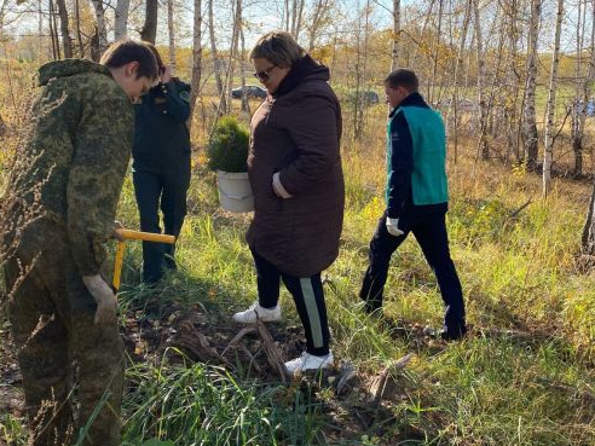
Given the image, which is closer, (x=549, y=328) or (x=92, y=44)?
(x=549, y=328)

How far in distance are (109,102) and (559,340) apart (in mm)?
3556

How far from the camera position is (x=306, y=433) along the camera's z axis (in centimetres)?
237

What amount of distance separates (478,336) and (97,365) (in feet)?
9.29

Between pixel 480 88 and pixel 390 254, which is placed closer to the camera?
pixel 390 254

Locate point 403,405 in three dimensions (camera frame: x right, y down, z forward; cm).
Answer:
(56, 96, 271)

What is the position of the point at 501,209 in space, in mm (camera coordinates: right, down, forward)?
(2648, -179, 6509)

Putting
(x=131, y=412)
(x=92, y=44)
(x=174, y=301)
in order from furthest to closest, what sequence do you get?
1. (x=92, y=44)
2. (x=174, y=301)
3. (x=131, y=412)

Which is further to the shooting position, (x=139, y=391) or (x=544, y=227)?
(x=544, y=227)

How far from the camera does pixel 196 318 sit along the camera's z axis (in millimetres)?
3481

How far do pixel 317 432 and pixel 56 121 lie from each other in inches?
69.2

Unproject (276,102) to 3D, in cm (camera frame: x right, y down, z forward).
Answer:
(-11, -64, 264)

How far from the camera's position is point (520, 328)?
4022 mm

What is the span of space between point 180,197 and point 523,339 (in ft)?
9.27

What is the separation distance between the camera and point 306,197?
269cm

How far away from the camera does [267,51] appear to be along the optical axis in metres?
2.56

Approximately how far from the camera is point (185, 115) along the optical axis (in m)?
3.75

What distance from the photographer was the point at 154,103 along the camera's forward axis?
3.68m

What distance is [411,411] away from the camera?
2.79 metres

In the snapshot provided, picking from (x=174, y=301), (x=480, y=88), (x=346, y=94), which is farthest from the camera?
(x=346, y=94)

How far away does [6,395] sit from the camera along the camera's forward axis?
2.67 m

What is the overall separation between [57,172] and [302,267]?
4.44ft

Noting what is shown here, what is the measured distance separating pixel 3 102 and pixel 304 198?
8910 mm
